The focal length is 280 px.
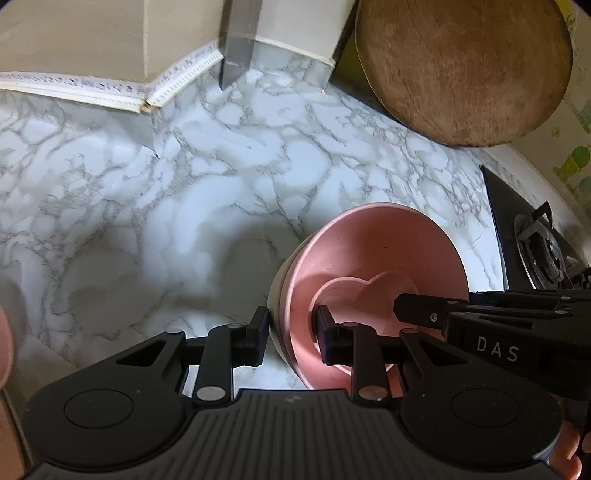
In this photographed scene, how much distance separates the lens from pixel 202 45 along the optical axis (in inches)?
10.34

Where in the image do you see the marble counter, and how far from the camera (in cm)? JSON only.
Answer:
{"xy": [148, 207], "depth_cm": 23.3}

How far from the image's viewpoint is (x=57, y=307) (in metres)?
0.17

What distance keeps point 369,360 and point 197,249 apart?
18.7 cm

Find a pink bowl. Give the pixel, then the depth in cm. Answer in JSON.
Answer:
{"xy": [373, 255], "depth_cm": 17.1}

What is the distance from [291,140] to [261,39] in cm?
20.3

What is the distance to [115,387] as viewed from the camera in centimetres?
5.4

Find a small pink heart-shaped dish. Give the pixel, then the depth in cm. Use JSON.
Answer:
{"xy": [366, 292], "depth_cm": 17.2}

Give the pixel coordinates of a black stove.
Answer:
(532, 236)

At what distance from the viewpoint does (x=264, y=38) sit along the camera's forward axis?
1.145 ft

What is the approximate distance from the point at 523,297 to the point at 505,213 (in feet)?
1.32

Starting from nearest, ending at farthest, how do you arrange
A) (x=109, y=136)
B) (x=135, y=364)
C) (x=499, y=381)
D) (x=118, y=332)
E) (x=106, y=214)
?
(x=499, y=381)
(x=135, y=364)
(x=118, y=332)
(x=106, y=214)
(x=109, y=136)

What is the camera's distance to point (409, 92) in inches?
14.50

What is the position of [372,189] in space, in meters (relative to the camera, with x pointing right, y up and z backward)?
(0.098, 0.070, -0.325)

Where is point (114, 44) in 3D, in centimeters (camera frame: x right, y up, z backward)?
(-16.6, 18.9, -16.5)

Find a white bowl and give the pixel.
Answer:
[276,314]

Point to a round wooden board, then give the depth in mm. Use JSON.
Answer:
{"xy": [462, 67], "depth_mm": 296}

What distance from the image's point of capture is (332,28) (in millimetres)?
316

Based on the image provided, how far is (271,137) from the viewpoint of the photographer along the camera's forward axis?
0.32 meters

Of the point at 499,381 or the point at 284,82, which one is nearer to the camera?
the point at 499,381

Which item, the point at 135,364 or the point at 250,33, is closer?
the point at 135,364

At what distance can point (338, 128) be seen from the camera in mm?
367

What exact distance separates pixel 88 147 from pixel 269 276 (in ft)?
0.85
